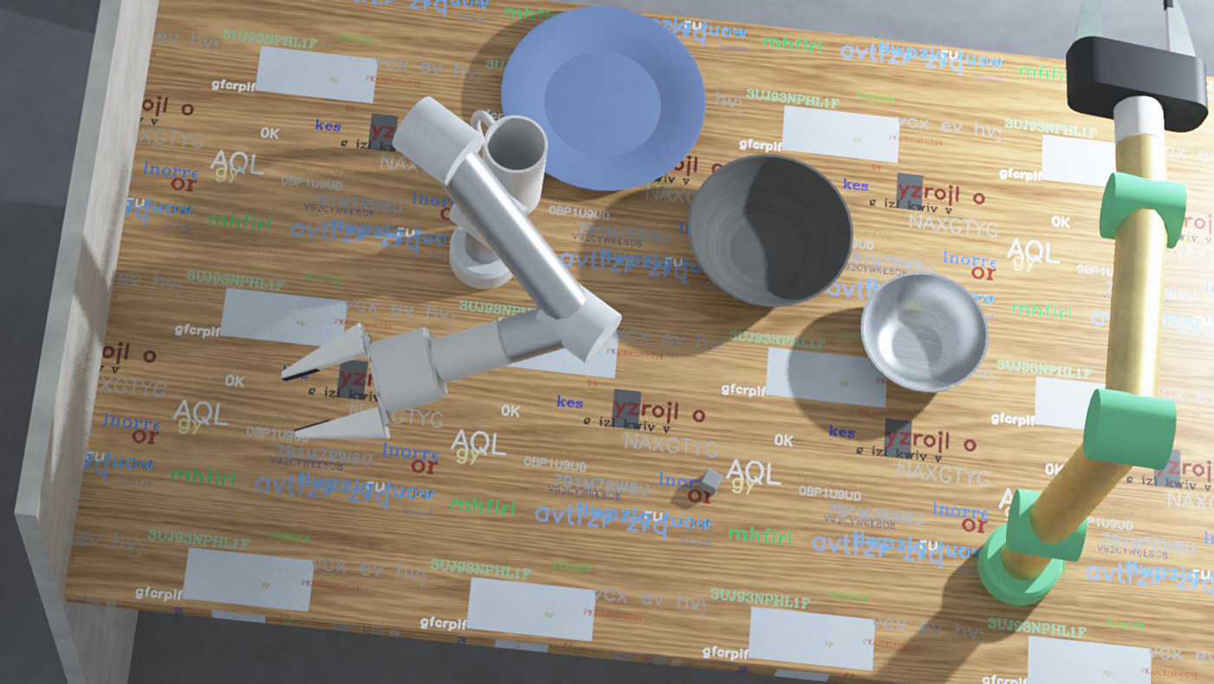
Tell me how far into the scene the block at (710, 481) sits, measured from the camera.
About 2.99 m
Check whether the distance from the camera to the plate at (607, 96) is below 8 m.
Yes
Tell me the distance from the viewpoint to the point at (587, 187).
About 3.11 m
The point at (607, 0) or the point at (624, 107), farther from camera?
The point at (607, 0)
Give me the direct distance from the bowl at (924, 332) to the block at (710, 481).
About 0.29 m
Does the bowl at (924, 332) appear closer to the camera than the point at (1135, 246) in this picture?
No
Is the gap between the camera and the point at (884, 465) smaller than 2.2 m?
No
